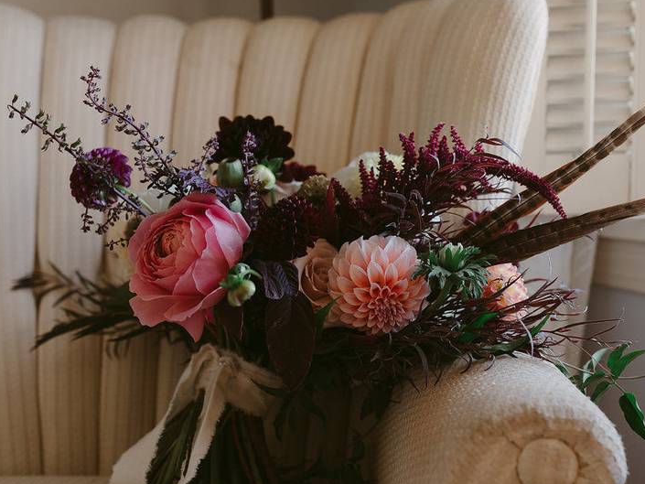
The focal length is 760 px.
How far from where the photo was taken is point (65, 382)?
113cm

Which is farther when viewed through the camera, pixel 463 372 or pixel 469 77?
pixel 469 77

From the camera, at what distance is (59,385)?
3.71 feet

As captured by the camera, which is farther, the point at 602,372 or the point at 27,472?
the point at 27,472

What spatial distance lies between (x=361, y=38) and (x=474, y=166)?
0.60 m

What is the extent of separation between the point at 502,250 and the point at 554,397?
0.18 m

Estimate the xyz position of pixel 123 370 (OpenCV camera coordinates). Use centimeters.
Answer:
(-29, 19, 112)

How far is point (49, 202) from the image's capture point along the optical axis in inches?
45.5

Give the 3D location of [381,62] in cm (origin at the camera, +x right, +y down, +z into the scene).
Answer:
(9, -28, 119)

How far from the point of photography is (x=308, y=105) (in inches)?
47.7

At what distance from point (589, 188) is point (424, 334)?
0.61 metres

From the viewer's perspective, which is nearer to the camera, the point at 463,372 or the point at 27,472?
the point at 463,372

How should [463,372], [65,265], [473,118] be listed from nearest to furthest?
[463,372]
[473,118]
[65,265]

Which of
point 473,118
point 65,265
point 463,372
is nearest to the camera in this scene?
point 463,372

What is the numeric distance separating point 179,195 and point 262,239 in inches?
3.6

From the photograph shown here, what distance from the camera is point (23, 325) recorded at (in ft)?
3.75

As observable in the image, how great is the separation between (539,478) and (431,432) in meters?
0.11

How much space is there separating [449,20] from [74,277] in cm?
67

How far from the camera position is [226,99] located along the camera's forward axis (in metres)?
1.22

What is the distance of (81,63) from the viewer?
3.93ft

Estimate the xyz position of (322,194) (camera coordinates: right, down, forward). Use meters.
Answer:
(0.00, -0.05, 0.77)

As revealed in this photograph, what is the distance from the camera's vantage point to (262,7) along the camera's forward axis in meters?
1.70

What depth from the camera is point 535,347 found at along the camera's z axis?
0.73 metres
